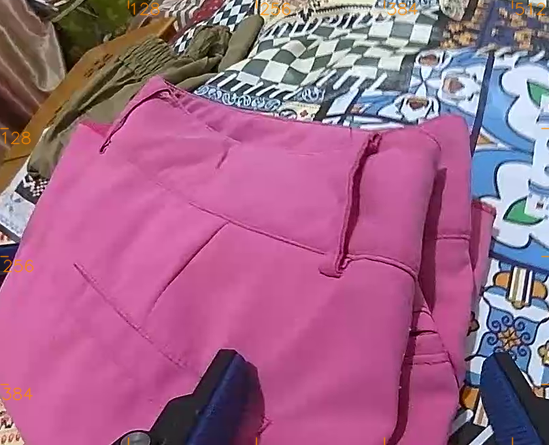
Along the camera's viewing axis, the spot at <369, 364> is 10.1 cm out.
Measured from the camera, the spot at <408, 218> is 12.2 cm away.
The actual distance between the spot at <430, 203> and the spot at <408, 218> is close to 1.5 cm.
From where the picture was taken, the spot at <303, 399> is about 10.1 cm away.
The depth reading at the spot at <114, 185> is 18.2 cm.
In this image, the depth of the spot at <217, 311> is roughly 12.7 cm.
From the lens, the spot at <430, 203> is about 13.2 cm away.
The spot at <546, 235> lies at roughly 14.6 cm from the camera.
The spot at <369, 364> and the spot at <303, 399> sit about 1.9 cm from each other.
